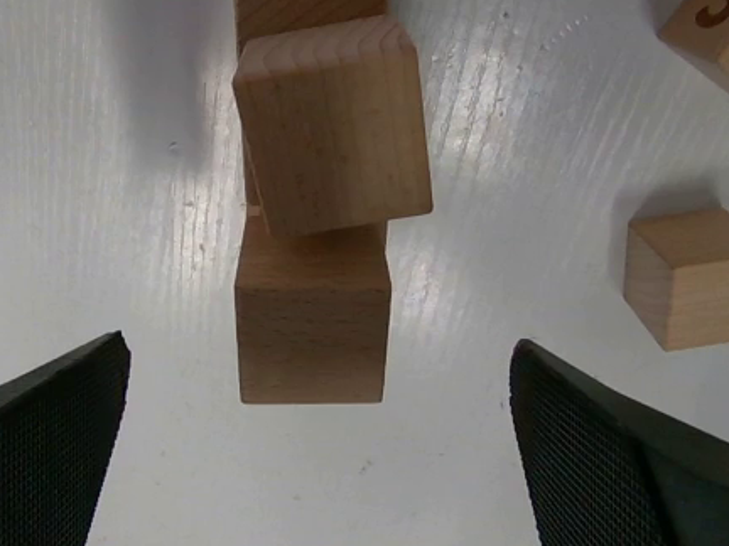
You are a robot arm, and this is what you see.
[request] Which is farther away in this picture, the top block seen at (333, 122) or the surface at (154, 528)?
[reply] It would be the surface at (154, 528).
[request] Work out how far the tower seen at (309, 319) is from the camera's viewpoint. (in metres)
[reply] Roughly 0.128m.
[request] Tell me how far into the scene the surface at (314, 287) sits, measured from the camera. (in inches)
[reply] 4.9in, roughly.
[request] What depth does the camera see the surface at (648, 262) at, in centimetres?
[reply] Its depth is about 19.7cm.
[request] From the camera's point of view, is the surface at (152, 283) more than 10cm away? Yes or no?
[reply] yes
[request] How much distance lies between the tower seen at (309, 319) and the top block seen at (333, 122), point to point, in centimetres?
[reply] Roughly 3.9cm in a straight line.
